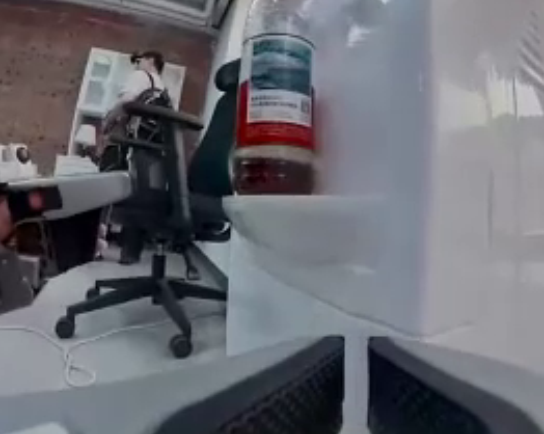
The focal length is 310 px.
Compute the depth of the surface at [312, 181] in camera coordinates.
It's roughly 23.7 cm from the lens.

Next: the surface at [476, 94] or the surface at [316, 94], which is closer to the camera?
the surface at [476, 94]

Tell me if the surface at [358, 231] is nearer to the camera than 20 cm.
Yes.

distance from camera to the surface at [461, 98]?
The camera is 12.5 cm from the surface at [461, 98].

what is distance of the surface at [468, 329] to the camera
Approximately 13.1 cm.

